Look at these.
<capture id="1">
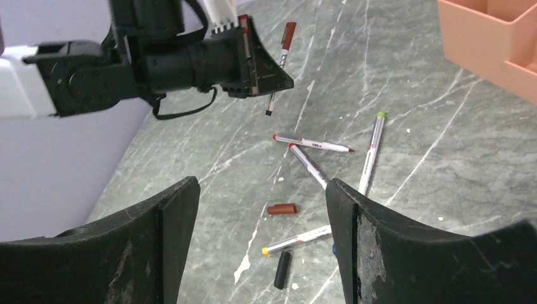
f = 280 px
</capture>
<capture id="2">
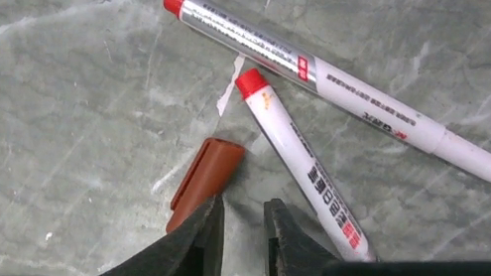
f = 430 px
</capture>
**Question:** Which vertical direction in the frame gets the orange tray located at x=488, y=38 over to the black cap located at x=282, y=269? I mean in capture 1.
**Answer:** down

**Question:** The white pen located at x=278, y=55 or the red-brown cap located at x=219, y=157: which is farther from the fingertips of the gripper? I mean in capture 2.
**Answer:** white pen

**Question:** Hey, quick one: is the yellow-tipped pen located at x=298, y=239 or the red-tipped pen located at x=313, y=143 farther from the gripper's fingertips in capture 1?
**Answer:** red-tipped pen

